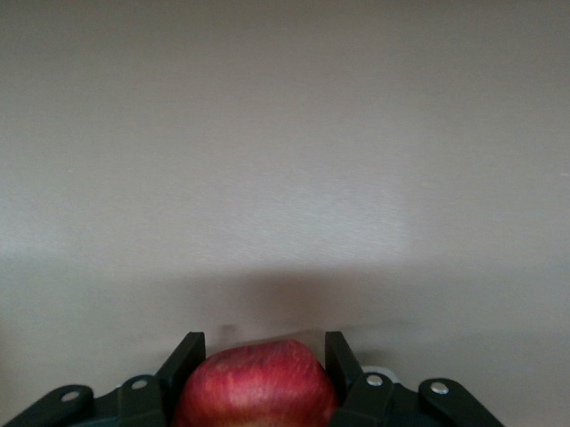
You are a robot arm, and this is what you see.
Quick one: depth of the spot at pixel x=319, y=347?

Roughly 17.6 cm from the viewpoint.

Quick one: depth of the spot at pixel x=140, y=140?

Roughly 19.3 cm from the viewpoint.

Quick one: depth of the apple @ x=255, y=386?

Roughly 11.8 cm from the viewpoint.

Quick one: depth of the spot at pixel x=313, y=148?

Roughly 18.9 cm from the viewpoint.

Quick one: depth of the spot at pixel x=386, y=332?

Roughly 17.6 cm from the viewpoint.

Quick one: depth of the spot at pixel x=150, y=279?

Roughly 18.4 cm from the viewpoint.

